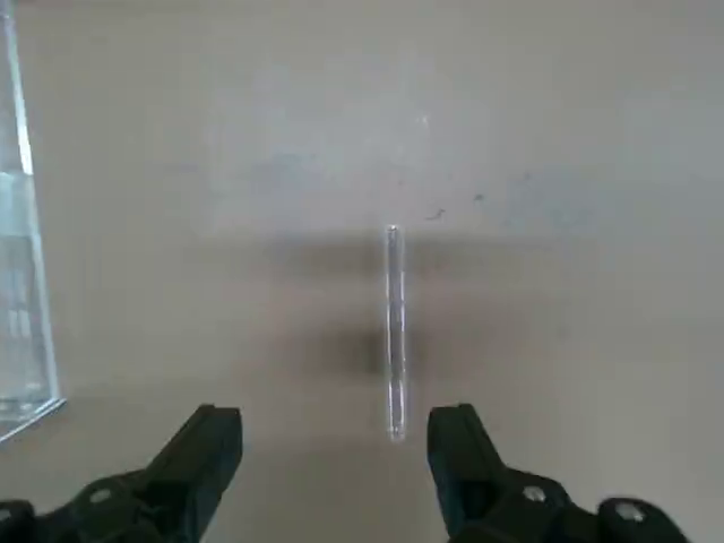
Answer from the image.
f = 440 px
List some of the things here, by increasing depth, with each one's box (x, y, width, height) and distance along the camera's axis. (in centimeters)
clear glass tube: [385, 225, 23, 216]; 35.8 cm
clear plastic container: [0, 0, 63, 441]; 35.8 cm

